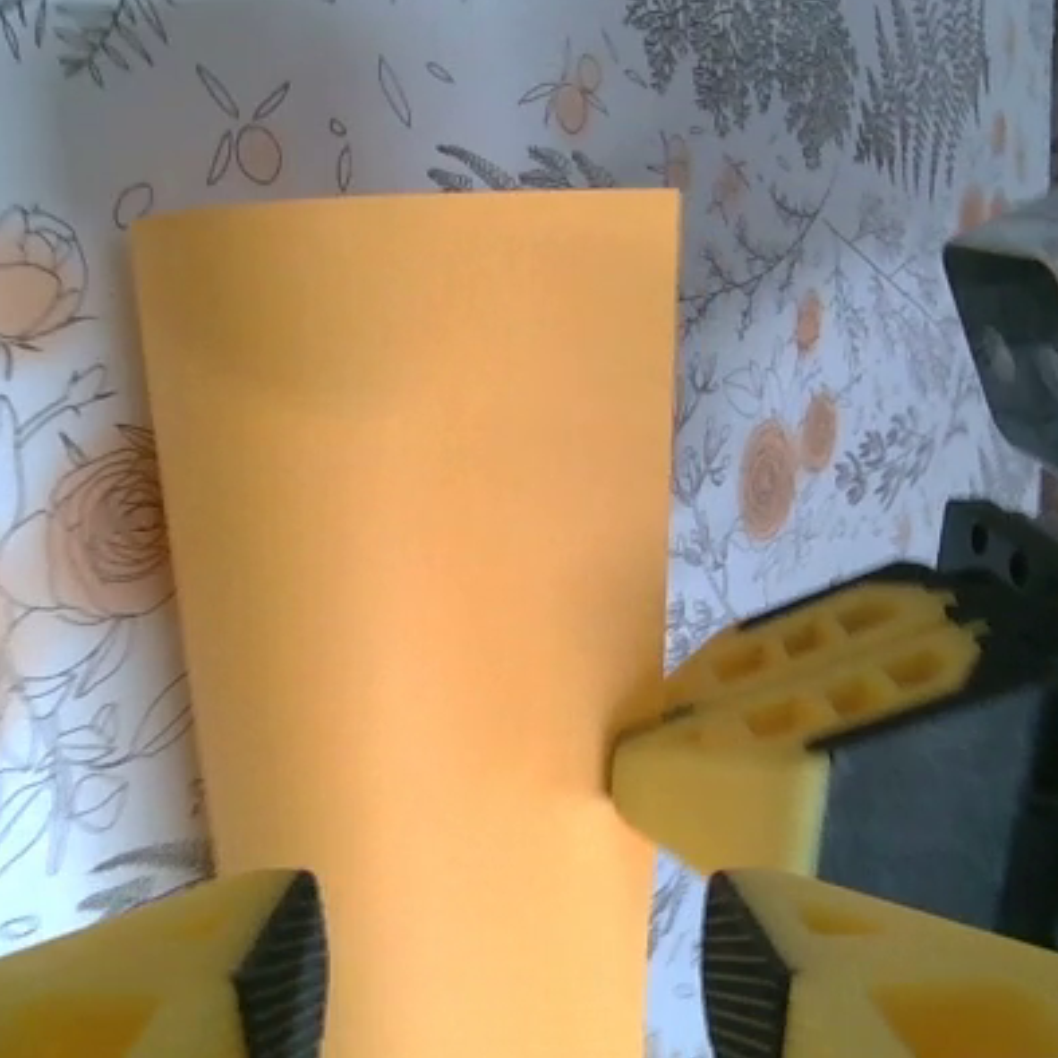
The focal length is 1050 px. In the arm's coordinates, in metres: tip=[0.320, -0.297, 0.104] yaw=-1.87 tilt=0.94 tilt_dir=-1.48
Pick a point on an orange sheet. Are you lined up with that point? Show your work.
Orange sheet: pixel (412, 390)
Where the gripper would land if it went straight down: (20, 724)
Gap right in the picture: about 0.034 m
Gap up in the picture: about 0.046 m
Picture right, in the arm's axes = (cos(yaw), sin(yaw)) = (cos(-1.87), sin(-1.87)) = (-0.295, -0.956)
Picture up, in the arm's axes = (-sin(yaw), cos(yaw)) = (0.956, -0.295)
Move = gap right * picture right + gap up * picture up = 0.034 * (-0.295, -0.956) + 0.046 * (0.956, -0.295) = (0.034, -0.046) m
Goal = tip + move = (0.320, -0.297) + (0.034, -0.046) = (0.354, -0.343) m
Distance to move = sqrt(0.034^2 + (-0.046)^2) = 0.057 m
Lined up (within 0.02 m)? 0.057 >= 0.02, so no
